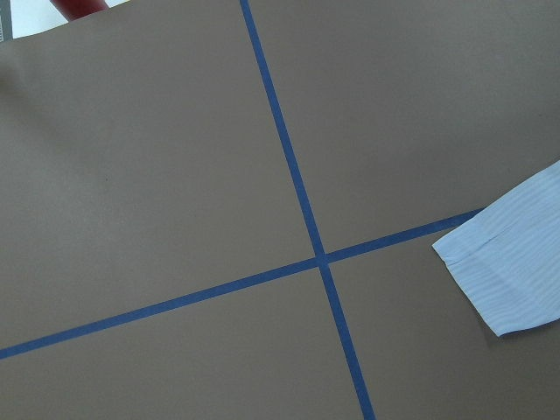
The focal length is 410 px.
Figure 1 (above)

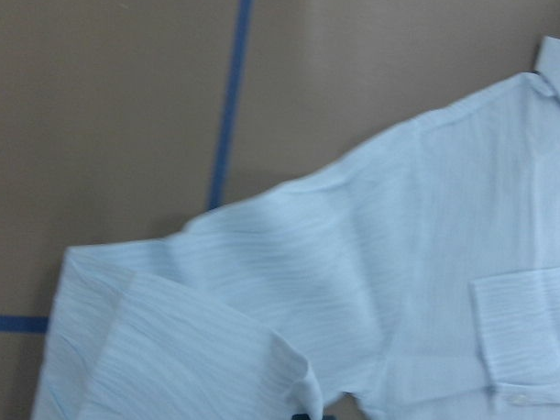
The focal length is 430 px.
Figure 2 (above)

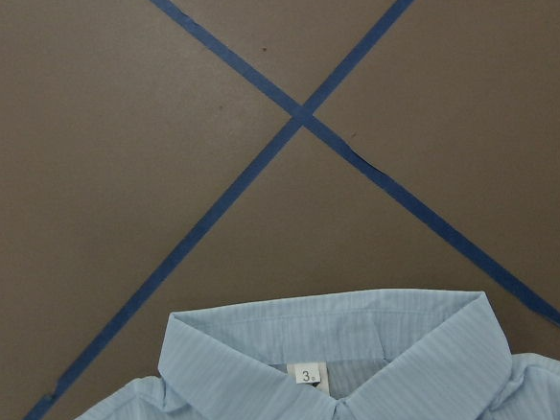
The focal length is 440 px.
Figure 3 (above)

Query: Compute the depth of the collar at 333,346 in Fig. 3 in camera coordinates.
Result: Roughly 27.8cm from the viewpoint.
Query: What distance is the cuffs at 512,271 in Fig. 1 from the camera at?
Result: Depth: 38.0cm.
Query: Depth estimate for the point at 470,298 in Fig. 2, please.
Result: Around 35.8cm.
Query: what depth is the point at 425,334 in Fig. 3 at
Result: Its depth is about 26.9cm.
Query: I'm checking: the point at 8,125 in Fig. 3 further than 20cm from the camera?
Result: yes
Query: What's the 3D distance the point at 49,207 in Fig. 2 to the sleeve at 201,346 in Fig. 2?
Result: ~13.5cm
